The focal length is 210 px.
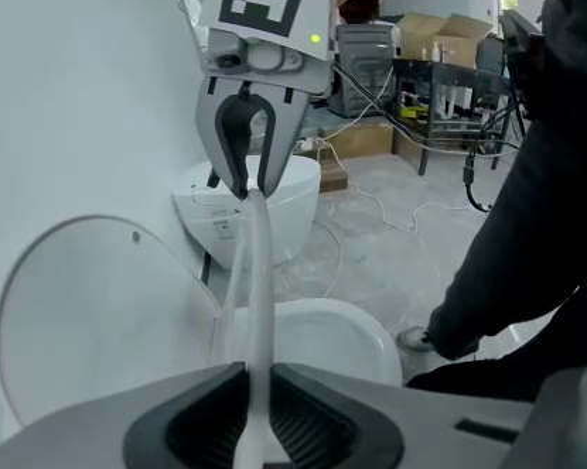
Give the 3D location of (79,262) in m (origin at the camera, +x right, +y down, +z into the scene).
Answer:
(-0.232, 0.022, 0.163)

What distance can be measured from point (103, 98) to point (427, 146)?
1.944 m

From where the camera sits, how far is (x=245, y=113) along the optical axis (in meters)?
0.214

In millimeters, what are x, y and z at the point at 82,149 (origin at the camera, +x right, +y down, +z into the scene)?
(-526, -249, 384)

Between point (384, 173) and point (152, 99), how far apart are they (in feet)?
5.308

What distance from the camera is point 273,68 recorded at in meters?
0.155

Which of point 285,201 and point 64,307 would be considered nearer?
point 64,307

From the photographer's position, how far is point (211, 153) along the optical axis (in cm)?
19.4

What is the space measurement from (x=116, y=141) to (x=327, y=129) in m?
1.587

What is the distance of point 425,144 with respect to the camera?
1.550 m

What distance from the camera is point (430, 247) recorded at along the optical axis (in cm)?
112.1

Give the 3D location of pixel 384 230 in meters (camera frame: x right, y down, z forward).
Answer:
(0.524, -0.028, 1.228)

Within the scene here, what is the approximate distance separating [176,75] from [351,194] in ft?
4.466

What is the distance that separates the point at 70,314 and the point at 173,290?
0.590 ft

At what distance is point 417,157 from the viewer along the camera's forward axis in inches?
73.59

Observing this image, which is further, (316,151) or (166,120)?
(316,151)

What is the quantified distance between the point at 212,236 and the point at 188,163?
0.495m

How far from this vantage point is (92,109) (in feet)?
1.392

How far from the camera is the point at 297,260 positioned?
109.8cm

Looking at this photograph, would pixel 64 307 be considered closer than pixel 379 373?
Yes

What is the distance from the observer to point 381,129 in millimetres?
1816

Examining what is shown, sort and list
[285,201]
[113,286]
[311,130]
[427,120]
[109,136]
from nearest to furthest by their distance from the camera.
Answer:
[113,286]
[109,136]
[285,201]
[427,120]
[311,130]

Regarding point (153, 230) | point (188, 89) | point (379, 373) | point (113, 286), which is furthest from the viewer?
point (188, 89)
